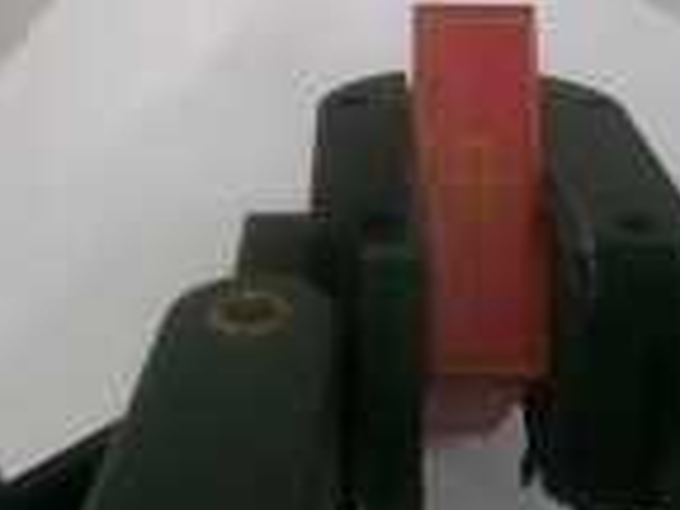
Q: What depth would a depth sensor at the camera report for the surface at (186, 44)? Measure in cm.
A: 13.5 centimetres
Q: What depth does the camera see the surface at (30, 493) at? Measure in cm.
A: 7.1 centimetres
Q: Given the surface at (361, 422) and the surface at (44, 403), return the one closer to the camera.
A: the surface at (361, 422)
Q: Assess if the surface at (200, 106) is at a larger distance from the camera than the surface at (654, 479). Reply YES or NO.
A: YES
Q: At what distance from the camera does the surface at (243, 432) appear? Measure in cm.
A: 6.7 centimetres
